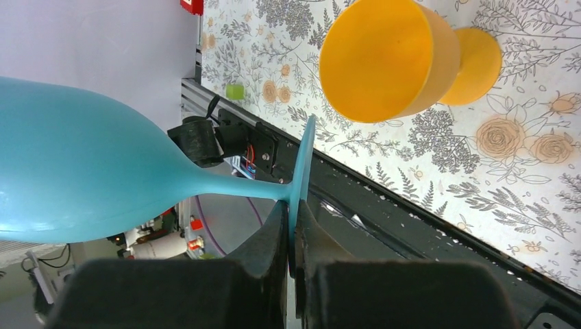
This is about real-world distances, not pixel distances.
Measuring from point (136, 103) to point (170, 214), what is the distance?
45.9 cm

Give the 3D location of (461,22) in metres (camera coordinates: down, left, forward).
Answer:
(-0.144, -0.168, 0.292)

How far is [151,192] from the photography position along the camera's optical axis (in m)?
0.132

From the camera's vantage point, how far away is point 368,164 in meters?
0.406

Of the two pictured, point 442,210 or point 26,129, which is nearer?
point 26,129

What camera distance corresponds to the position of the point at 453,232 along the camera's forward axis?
0.340 metres

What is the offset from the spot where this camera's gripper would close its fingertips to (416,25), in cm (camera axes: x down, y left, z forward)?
(-12.4, -9.3, 6.9)

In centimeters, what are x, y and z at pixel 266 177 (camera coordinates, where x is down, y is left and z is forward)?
(1.8, 5.3, 58.2)

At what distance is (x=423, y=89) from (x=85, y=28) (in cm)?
70.0

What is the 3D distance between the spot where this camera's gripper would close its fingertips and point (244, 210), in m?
0.539

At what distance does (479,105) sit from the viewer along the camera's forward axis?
295 millimetres

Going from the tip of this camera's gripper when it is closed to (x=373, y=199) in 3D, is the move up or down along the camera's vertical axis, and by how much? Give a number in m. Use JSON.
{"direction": "down", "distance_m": 0.025}

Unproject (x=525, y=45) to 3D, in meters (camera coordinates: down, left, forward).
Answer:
(-0.108, -0.206, 0.260)

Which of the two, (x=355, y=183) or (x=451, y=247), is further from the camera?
(x=355, y=183)

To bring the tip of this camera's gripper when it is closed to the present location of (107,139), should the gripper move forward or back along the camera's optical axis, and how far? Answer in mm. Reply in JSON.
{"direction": "back", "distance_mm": 26}

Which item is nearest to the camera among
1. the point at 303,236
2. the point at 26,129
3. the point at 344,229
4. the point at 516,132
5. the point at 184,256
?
the point at 303,236

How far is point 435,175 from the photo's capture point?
342 mm

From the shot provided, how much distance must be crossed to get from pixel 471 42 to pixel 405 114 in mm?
164

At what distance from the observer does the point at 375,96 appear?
0.767 feet

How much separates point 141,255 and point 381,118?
943 mm

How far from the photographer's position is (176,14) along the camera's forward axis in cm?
69.8

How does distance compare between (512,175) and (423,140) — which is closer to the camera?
(512,175)

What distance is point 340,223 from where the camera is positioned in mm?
460

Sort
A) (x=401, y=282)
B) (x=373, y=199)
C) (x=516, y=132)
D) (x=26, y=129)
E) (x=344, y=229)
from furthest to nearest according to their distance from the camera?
1. (x=344, y=229)
2. (x=373, y=199)
3. (x=516, y=132)
4. (x=26, y=129)
5. (x=401, y=282)

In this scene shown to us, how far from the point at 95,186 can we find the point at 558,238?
0.362m

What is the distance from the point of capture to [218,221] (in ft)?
2.599

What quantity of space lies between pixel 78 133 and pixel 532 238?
1.209 feet
